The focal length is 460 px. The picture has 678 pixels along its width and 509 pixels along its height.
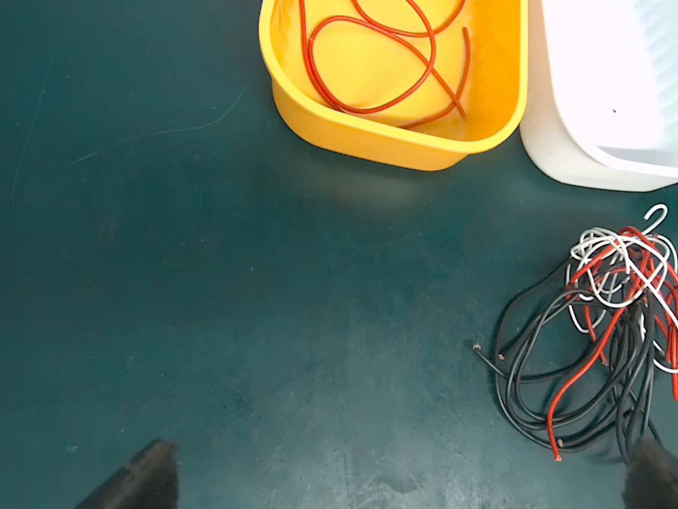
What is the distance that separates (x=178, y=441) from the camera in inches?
10.28

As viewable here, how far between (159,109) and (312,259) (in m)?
0.128

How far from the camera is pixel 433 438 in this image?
282 millimetres

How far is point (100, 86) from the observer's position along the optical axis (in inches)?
11.42

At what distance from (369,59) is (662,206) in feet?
0.879

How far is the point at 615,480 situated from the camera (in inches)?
11.68

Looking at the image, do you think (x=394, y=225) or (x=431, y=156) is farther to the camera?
(x=394, y=225)

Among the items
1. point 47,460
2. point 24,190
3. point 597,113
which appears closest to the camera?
point 47,460

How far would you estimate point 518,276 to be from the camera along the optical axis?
1.030 ft

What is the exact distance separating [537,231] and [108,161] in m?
0.286

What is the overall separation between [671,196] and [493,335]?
0.210 meters

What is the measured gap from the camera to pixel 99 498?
84 mm

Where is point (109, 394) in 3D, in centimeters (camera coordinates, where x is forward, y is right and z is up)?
(26.0, -11.5, -6.6)

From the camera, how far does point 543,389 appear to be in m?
0.301

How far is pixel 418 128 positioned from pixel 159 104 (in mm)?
169

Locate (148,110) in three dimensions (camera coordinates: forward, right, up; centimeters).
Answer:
(29.2, -11.5, 8.4)

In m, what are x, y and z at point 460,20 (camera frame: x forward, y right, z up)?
(0.345, 0.099, 0.178)

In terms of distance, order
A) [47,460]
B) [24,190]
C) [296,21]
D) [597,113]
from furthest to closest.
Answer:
1. [597,113]
2. [296,21]
3. [24,190]
4. [47,460]

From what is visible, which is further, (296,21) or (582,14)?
(582,14)

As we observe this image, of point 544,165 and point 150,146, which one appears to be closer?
point 150,146

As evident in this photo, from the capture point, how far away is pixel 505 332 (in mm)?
304

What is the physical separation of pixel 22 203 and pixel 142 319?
0.087 m

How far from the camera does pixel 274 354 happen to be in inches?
10.91
